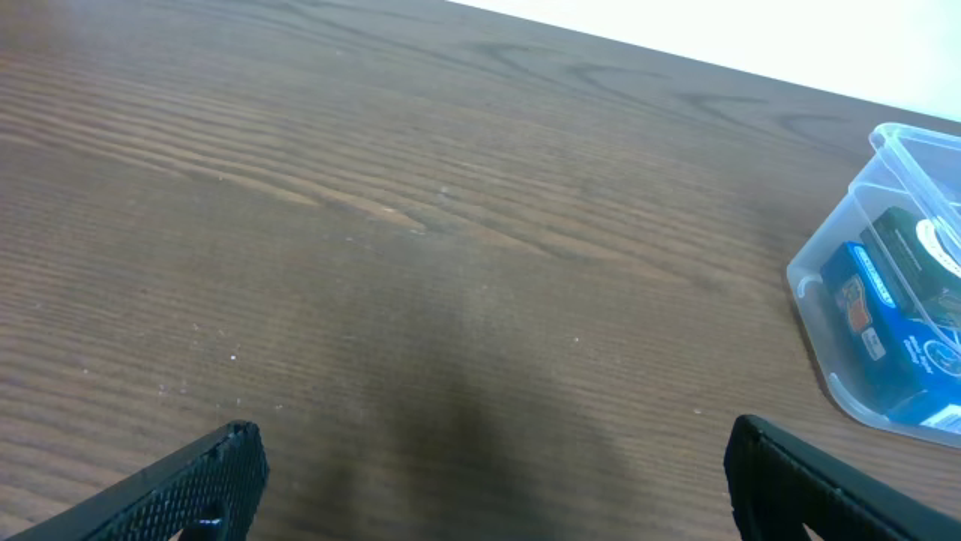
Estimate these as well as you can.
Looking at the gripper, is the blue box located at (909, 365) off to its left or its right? From what I can see, right.
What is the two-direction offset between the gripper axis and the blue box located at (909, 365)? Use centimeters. The in-plane displacement from the gripper axis to the blue box located at (909, 365) amounts to 18.7 centimeters to the right and 5.8 centimeters down.
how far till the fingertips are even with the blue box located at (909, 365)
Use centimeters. The blue box located at (909, 365) is 10.2 centimeters ahead.
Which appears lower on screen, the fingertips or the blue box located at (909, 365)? In the shot, the fingertips appear lower than the blue box located at (909, 365).
